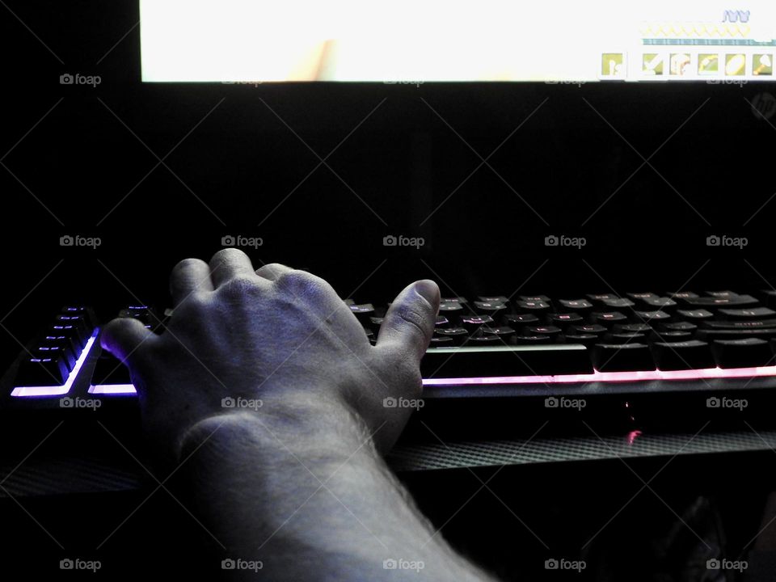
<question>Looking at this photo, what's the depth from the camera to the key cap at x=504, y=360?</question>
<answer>Around 47 centimetres.</answer>
